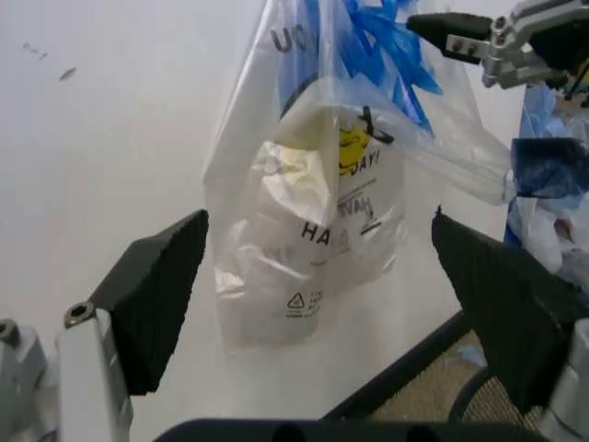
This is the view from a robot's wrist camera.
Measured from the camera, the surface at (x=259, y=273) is 312 millimetres away.
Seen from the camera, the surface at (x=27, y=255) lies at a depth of 236 millimetres.
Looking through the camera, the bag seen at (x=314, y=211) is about 298 millimetres away.
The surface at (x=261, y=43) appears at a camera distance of 287 millimetres.
